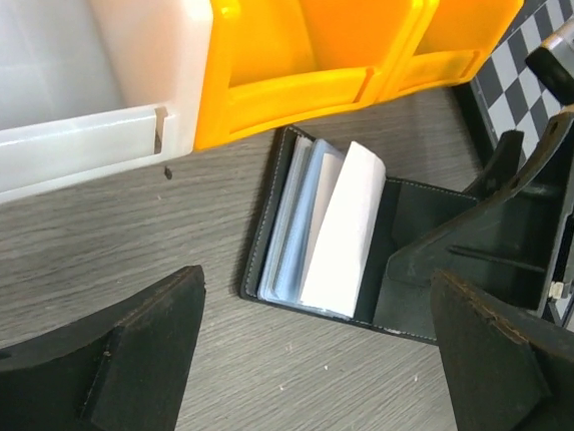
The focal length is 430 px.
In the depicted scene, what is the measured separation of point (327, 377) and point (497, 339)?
19.8cm

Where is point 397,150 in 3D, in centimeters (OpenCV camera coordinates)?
(8.2, -4.8, 31.6)

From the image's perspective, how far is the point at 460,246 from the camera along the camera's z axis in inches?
8.70

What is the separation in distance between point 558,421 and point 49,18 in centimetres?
22.0

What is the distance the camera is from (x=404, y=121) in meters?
0.32

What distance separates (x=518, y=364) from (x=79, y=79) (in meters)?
0.20

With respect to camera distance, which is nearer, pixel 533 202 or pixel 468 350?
pixel 468 350

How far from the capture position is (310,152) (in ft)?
0.85

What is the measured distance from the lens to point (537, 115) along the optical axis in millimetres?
413

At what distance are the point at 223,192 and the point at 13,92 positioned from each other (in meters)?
0.10

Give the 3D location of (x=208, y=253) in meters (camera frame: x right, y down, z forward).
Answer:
(-0.040, 0.019, 0.227)

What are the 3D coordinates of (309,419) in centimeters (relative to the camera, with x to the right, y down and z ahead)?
(1.4, 12.5, 26.1)

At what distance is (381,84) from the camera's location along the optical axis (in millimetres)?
244

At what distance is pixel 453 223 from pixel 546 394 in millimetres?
162

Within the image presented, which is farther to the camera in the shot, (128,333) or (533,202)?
(533,202)

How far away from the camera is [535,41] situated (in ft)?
1.36

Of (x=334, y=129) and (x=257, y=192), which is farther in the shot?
(x=334, y=129)

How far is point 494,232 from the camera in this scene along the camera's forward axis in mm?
216

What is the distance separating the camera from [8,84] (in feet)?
0.59

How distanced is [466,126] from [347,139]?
149mm

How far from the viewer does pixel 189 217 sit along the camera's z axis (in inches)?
8.73

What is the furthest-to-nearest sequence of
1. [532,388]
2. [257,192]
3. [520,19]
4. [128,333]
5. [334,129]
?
1. [520,19]
2. [334,129]
3. [257,192]
4. [128,333]
5. [532,388]

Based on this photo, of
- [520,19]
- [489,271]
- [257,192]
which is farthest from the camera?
[520,19]
